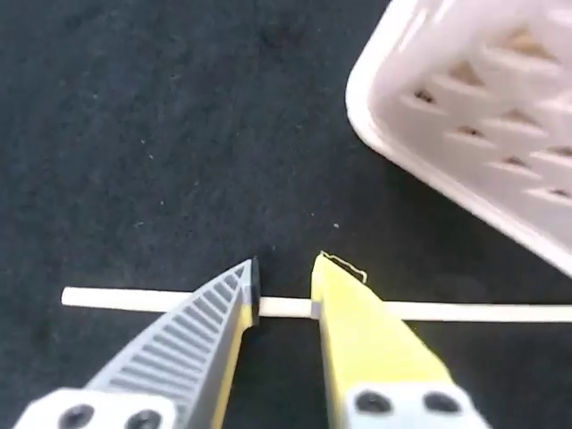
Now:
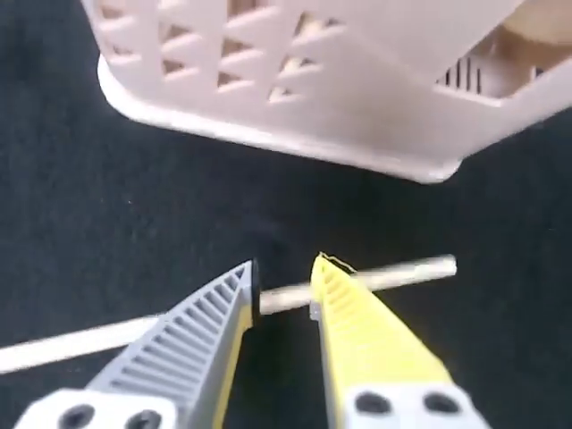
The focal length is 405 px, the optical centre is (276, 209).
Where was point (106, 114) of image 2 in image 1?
[341, 129]
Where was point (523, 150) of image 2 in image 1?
out of view
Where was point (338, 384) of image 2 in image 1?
on the gripper
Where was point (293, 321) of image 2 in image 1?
hidden
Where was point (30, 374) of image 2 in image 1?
hidden
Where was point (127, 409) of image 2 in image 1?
on the gripper
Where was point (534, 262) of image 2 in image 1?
out of view
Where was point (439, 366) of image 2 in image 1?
on the gripper
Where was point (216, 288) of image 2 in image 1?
on the gripper
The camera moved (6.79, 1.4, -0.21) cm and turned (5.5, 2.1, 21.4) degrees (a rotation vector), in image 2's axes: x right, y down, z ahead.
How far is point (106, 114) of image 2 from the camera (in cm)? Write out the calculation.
In image 1: (341, 129)
Lens distortion: small
With the camera's turn undone = (341, 129) rotated by (-5.5, -2.1, -21.4) degrees = (299, 153)
Disparity in x = 299 - 106 = 193 px
Pixels from centre = 299 - 276 = 23 px
Depth = (focal length * move right - pixels from centre * move ahead) / disparity = (405 * 6.79 - 23 * (-0.21)) / 193 = (2749.95 - (-4.83)) / 193 = 2754.78 / 193 = 14.3 cm
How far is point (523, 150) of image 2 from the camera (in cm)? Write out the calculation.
In image 1: out of view, so can't triangulate
Depth by eye ~ 18.2 cm
